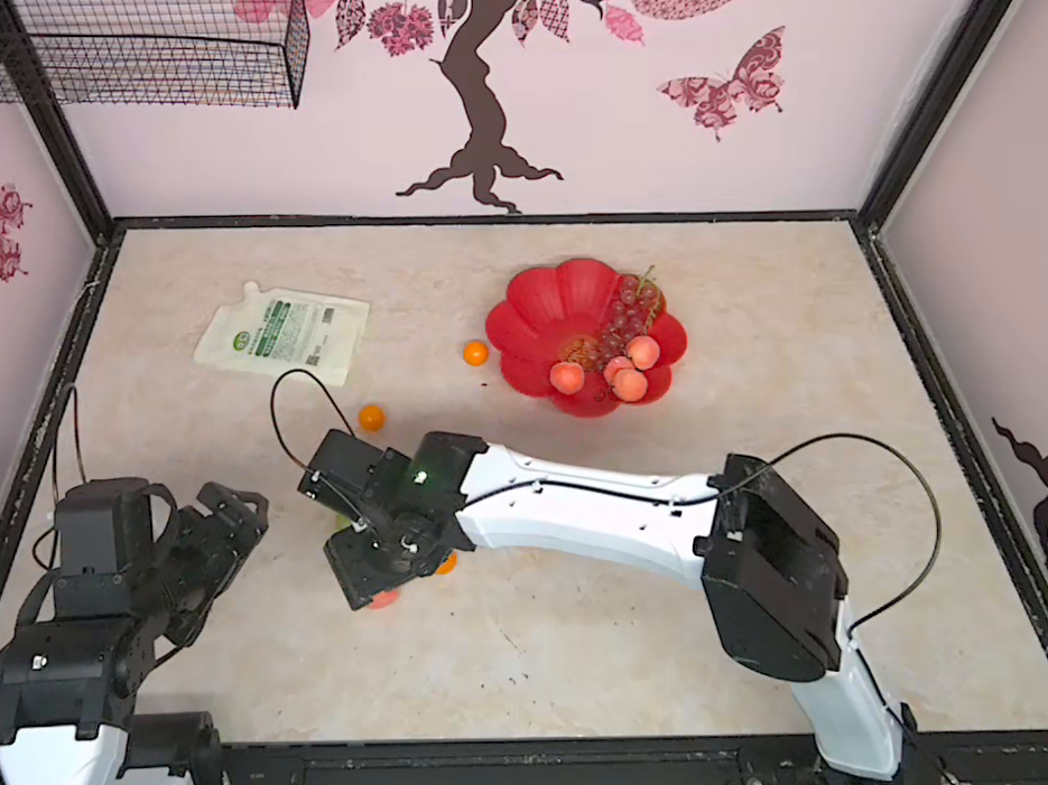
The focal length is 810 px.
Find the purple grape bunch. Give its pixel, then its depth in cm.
(638, 301), 105.8 cm
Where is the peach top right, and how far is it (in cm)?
(643, 352), 103.1 cm
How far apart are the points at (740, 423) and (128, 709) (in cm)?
76.7
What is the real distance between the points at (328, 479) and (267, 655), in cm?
30.5
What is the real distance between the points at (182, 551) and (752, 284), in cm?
85.1
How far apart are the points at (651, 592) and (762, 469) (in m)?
0.426
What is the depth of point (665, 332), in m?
1.056
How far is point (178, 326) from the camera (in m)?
1.119
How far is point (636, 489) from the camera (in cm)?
53.6
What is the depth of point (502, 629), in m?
0.858
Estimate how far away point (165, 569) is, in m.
0.631
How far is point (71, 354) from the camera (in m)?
1.145
